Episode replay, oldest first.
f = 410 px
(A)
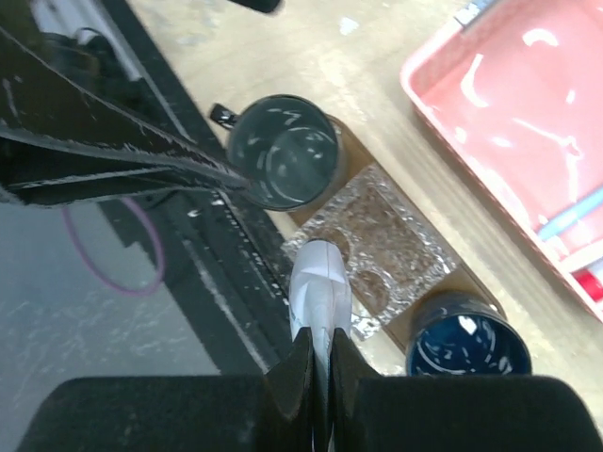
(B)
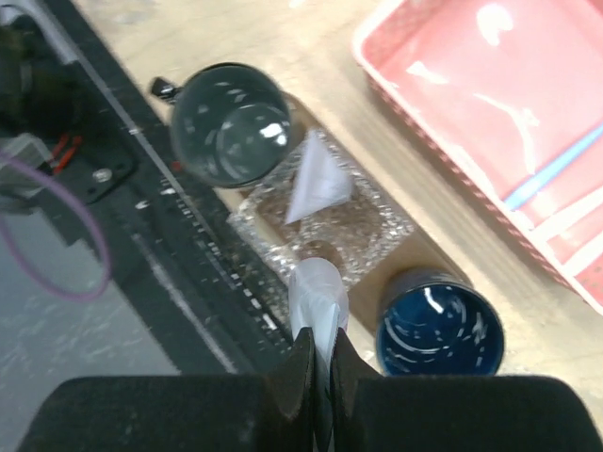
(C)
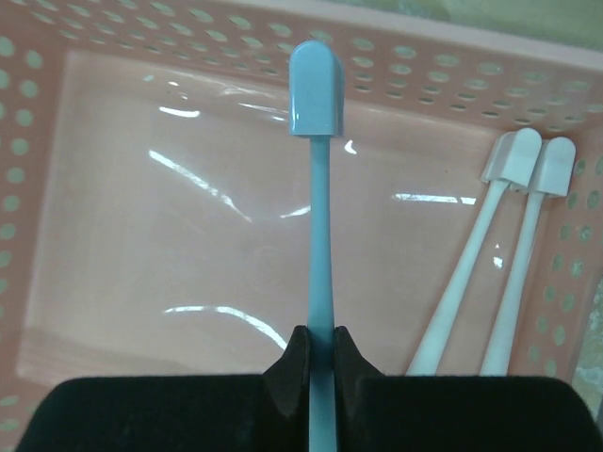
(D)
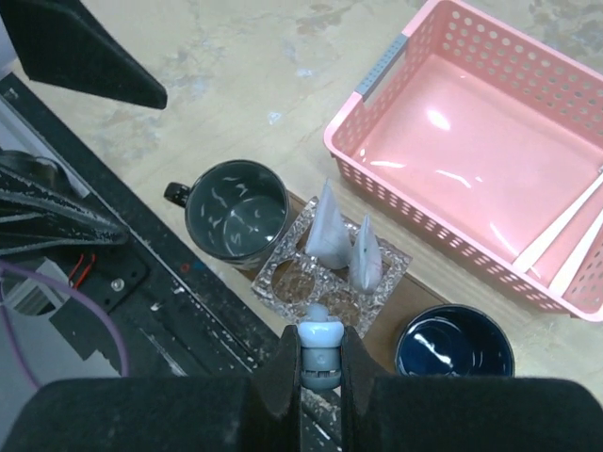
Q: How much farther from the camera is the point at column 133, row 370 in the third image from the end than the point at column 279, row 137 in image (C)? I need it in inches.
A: 8.7 in.
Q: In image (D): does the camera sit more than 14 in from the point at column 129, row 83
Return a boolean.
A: False
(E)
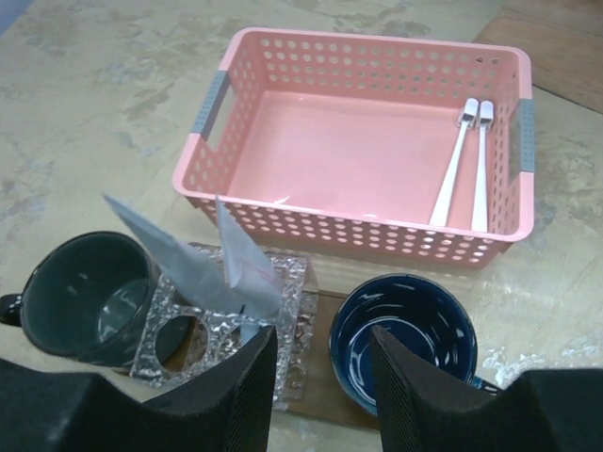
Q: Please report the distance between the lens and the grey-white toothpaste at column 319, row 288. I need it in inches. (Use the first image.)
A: 6.6 in.
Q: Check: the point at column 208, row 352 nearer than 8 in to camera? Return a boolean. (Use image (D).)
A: False
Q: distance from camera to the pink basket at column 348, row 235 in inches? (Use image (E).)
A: 14.3 in.
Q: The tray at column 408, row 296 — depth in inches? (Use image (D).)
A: 15.7 in.
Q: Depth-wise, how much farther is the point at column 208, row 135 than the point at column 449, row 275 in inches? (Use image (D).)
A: 3.4 in.
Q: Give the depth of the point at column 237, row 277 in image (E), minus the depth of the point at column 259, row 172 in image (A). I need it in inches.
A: -6.8 in.
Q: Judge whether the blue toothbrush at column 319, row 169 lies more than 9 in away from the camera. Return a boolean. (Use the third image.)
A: False
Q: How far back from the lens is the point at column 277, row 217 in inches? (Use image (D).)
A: 16.8 in.
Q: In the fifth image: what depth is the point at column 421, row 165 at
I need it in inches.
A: 16.8 in.
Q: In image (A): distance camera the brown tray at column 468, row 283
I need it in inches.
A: 14.5 in.
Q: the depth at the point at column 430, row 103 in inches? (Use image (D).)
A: 18.5 in.
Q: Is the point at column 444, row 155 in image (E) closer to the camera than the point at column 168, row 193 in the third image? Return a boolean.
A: False
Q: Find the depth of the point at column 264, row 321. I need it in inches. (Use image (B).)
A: 16.3 in.
